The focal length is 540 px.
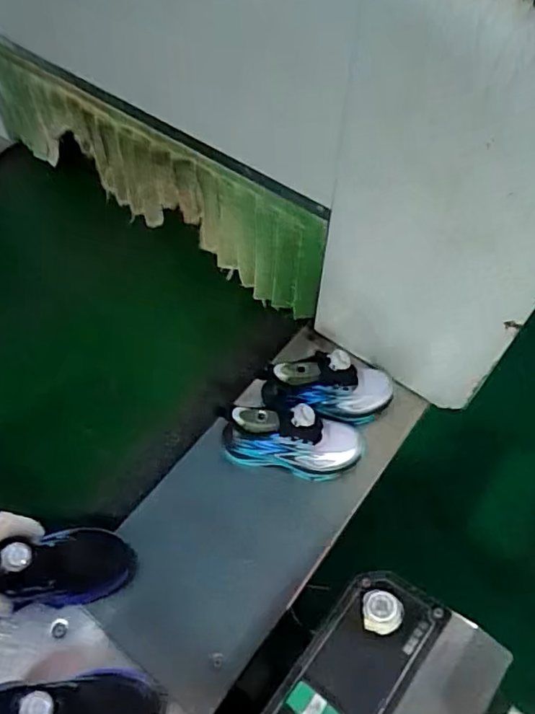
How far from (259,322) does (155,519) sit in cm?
38.0

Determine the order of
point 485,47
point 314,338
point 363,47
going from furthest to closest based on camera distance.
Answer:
point 314,338 > point 363,47 > point 485,47

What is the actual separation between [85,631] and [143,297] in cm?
61.0

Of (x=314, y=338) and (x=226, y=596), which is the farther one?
(x=314, y=338)

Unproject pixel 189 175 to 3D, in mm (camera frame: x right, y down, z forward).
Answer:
(-122, -283, 848)

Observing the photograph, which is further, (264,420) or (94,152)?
(94,152)

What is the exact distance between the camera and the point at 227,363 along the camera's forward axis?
3.386 feet

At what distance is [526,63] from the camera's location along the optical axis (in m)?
0.464

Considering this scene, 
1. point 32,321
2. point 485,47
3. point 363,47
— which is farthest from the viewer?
point 32,321

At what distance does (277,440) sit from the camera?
28.88 inches

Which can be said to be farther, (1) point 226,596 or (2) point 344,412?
(2) point 344,412

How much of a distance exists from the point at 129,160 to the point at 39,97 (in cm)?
22.5

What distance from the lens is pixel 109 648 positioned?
25.66 inches

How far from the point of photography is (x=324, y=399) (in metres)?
0.780

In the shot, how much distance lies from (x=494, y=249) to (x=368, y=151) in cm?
17.8

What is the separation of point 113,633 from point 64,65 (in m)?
0.822

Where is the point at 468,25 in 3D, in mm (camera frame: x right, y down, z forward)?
(166, -274, 449)

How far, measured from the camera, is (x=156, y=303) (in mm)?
1061

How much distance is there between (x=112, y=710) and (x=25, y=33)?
96.0 cm

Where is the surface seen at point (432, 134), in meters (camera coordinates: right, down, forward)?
(0.166, -0.224, 0.547)

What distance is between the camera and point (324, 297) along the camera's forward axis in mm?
814

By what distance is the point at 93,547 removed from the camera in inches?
27.47

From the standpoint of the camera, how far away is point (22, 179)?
1.148 metres
